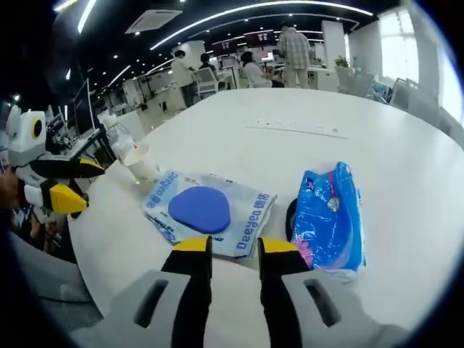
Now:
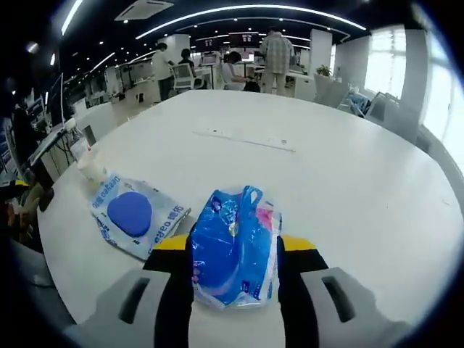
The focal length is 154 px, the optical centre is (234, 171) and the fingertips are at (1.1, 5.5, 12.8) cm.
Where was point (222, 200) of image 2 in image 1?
[313, 180]
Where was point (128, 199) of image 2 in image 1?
[195, 194]
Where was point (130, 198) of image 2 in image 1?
[198, 192]
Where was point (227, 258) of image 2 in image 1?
[334, 233]
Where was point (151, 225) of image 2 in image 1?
[231, 217]
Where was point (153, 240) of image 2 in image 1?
[242, 232]
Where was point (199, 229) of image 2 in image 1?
[302, 209]
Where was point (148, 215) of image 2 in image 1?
[226, 208]
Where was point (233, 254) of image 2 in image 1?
[341, 226]
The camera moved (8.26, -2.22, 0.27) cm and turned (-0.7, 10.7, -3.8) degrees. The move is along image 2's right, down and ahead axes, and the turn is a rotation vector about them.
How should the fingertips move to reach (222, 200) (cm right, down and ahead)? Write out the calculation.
In image 1: (313, 180)
Lens distortion: too large to triangulate
Depth ≈ 19.1 cm
Right of the camera = (x - centre x) * depth / focal length = (222 - 234) * 19.1 / 154 = -1.5 cm
Down from the camera = (y - centre y) * depth / focal length = (200 - 171) * 19.1 / 154 = 3.6 cm
From the fingertips = (right, down, depth) - fingertips = (-1.5, 3.6, 19.1) - (1.1, 5.5, 12.8) = (-2.6, -1.9, 6.3) cm
If I closed now, would that point be between the fingertips? no
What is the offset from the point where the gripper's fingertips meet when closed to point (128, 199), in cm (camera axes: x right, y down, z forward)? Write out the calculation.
In image 1: (195, 194)
Lens distortion: too large to triangulate
Depth ≈ 22.9 cm
Right of the camera ≈ -19.4 cm
Down from the camera ≈ 5.1 cm
From the fingertips = (right, down, depth) - fingertips = (-19.4, 5.1, 22.9) - (1.1, 5.5, 12.8) = (-20.5, -0.4, 10.1) cm
If I closed now, would that point be between the fingertips? no
